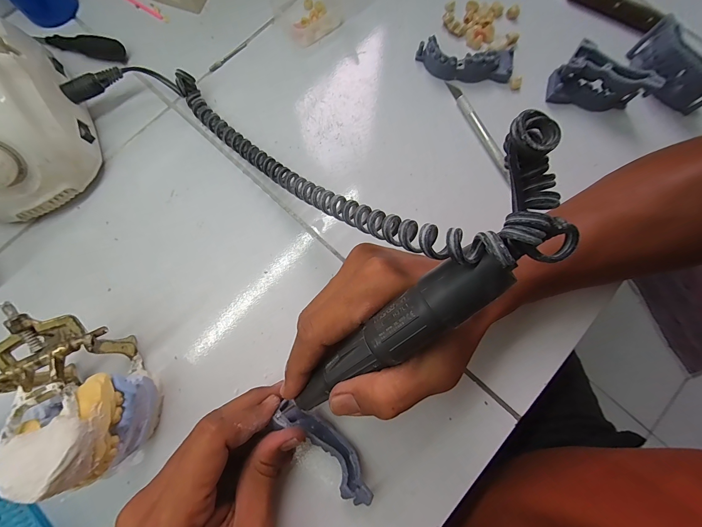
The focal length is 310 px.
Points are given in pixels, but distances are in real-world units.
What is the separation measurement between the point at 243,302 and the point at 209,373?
0.060 metres

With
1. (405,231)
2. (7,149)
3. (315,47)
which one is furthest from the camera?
(315,47)

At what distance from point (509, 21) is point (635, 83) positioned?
127 mm

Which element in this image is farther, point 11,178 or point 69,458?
point 11,178

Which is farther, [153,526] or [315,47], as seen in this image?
[315,47]

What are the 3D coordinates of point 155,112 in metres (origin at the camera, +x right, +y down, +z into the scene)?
(-0.182, -0.140, 0.285)

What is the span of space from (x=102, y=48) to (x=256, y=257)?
0.804 ft

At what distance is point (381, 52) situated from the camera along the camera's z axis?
0.968 ft

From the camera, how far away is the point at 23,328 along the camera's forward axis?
0.188 m

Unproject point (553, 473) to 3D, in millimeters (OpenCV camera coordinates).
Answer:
(182, 190, 277)

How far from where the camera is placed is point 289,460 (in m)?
0.227

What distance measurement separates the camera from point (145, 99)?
28.7cm

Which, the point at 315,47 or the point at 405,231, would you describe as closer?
the point at 405,231

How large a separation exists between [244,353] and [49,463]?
0.116 metres

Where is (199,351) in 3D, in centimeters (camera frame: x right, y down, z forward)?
(-12.1, 7.0, 24.4)

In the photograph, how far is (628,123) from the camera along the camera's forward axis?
0.913 feet

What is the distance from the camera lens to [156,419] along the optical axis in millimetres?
231

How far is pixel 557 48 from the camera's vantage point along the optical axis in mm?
272

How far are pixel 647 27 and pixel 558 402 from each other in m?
0.430

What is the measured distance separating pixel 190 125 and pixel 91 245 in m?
0.134

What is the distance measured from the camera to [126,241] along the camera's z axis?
0.261m

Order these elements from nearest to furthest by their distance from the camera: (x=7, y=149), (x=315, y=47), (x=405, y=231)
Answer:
(x=405, y=231)
(x=7, y=149)
(x=315, y=47)

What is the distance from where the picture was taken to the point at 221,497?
0.189 m
